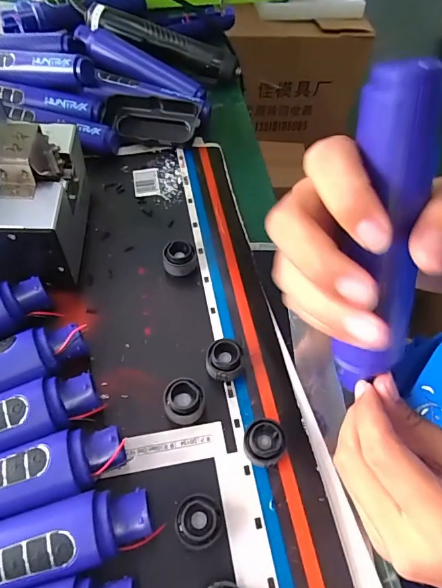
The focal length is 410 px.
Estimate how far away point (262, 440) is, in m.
0.266
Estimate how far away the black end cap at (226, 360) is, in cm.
31.3
